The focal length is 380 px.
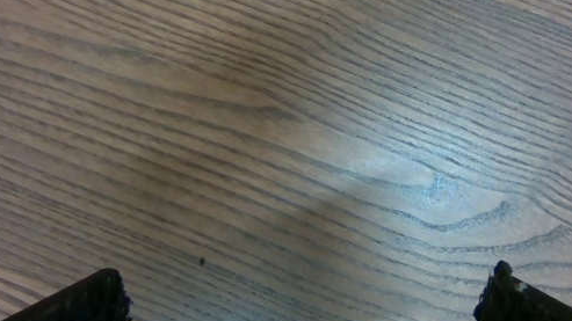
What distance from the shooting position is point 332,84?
18.1cm

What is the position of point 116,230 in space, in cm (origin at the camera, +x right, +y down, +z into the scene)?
(-8.1, 3.4, 18.8)

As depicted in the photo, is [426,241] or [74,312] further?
[426,241]

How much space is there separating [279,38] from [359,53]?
1.55 inches

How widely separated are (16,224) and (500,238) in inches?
9.28

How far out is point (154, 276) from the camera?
18.7 cm

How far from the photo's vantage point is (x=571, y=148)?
6.83 inches

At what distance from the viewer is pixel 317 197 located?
0.182 meters

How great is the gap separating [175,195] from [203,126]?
36 millimetres

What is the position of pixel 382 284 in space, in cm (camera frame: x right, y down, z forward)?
(4.7, 6.0, 18.0)

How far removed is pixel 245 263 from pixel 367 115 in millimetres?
93

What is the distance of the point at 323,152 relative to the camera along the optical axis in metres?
0.181

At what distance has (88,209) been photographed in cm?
18.8

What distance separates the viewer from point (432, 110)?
17.8 cm

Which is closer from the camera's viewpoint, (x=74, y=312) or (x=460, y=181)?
(x=74, y=312)

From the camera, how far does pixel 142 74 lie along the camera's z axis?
18.6 centimetres

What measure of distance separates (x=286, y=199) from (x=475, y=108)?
0.102m

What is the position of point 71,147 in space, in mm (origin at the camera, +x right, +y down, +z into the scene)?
(-103, -6, 188)

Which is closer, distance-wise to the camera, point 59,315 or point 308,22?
point 59,315

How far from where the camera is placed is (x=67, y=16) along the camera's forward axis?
18.8cm

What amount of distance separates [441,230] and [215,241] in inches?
4.32
